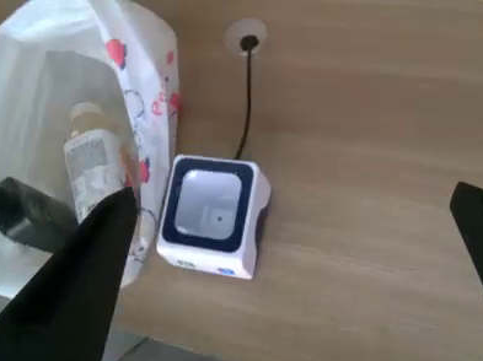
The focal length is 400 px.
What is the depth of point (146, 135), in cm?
43.6
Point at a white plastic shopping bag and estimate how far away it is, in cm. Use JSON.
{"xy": [78, 50], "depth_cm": 48.8}
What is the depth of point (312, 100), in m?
0.481
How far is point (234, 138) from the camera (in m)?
0.484
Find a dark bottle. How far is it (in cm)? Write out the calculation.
Position in the image: (36, 221)
Opposite edges: (2, 233), (26, 186)
Apparent size = sqrt((26 - 2)^2 + (233 - 186)^2) = 53 px
Real size ≈ 5.1 cm
Depth = focal length * real size / apparent size = 400 * 5.1 / 53 = 38.5 cm
